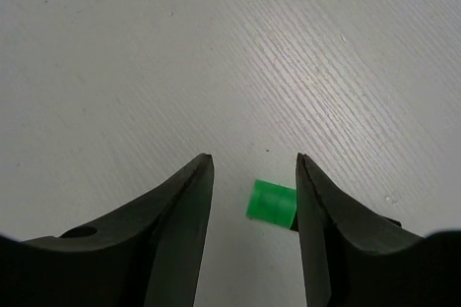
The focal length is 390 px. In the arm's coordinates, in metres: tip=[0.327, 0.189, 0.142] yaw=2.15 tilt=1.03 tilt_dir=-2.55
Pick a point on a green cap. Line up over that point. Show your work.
Green cap: pixel (272, 201)
Going straight down, the gripper lands at: (264, 168)
Error right in the picture: about 0.005 m
Error up in the picture: about -0.023 m
Picture right, in the arm's axes = (cos(yaw), sin(yaw)) = (cos(2.15), sin(2.15)) = (-0.547, 0.837)
Picture up, in the arm's axes = (-sin(yaw), cos(yaw)) = (-0.837, -0.547)
Move = error right * picture right + error up * picture up = 0.005 * (-0.547, 0.837) + (-0.023) * (-0.837, -0.547) = (0.017, 0.017) m
Target = tip + move = (0.327, 0.189) + (0.017, 0.017) = (0.344, 0.206) m
Length of the move = sqrt(0.017^2 + 0.017^2) = 0.024 m
Already lined up (within 0.02 m)? 0.024 >= 0.02, so no
